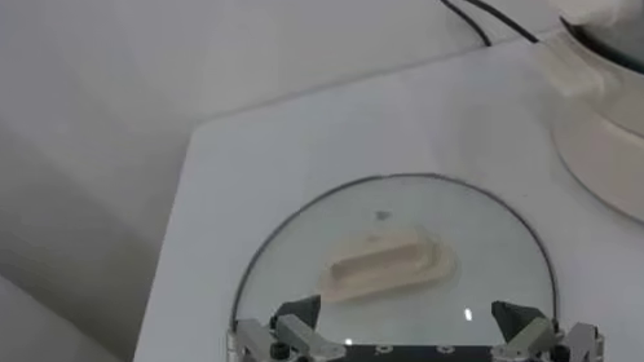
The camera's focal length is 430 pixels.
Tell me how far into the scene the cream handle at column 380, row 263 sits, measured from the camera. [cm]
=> 34.3 cm
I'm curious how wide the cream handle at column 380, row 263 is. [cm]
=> 4.5 cm
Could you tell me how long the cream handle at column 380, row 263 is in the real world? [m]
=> 0.108 m
